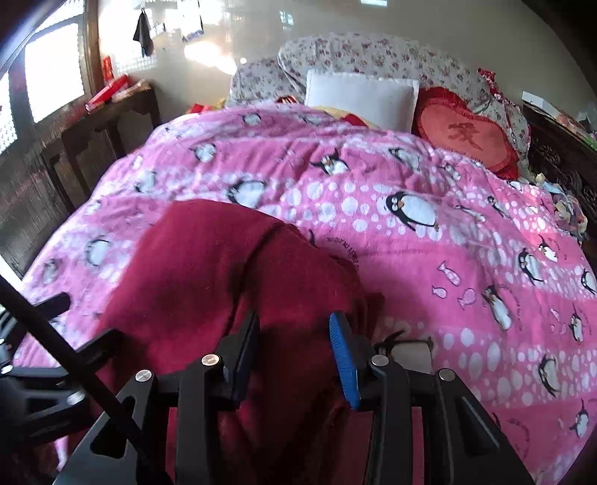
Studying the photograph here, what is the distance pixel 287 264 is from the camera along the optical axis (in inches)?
5.25

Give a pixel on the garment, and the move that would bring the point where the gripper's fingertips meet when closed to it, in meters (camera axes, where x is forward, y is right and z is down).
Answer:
(194, 269), offset (0.004, -0.063, -0.029)

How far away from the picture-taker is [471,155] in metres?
0.490

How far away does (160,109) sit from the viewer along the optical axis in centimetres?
132.1

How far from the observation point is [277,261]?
13.5 centimetres

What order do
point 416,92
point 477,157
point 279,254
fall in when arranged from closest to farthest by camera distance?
1. point 279,254
2. point 477,157
3. point 416,92

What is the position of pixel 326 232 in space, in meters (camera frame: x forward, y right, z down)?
(0.214, 0.030, -0.023)

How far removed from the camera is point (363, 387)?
0.065 meters

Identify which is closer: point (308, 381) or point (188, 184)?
point (308, 381)

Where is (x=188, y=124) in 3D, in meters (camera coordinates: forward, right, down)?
(0.387, -0.223, -0.279)

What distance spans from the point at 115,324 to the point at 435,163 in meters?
0.468

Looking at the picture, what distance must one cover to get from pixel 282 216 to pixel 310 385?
177 millimetres

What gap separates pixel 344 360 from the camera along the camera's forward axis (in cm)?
8.1

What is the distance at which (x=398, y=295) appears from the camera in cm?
16.8

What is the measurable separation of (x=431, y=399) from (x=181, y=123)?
670 mm

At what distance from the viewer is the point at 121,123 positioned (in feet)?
4.783

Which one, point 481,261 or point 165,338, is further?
point 481,261

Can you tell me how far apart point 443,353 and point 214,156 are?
13.64 inches
